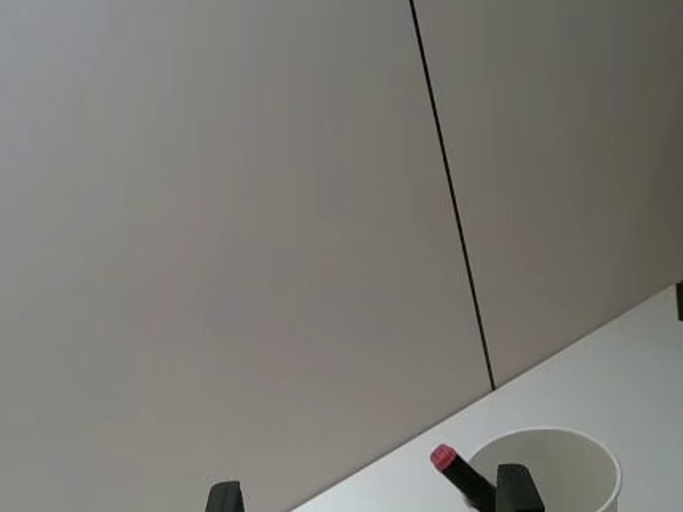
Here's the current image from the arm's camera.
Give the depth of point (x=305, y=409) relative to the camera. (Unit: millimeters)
531 mm.
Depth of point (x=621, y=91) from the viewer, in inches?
25.8 in.
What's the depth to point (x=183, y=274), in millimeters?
463 mm.
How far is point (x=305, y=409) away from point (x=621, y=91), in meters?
0.459 m.
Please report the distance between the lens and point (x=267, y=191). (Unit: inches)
19.1 in.
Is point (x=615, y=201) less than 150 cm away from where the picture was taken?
Yes.
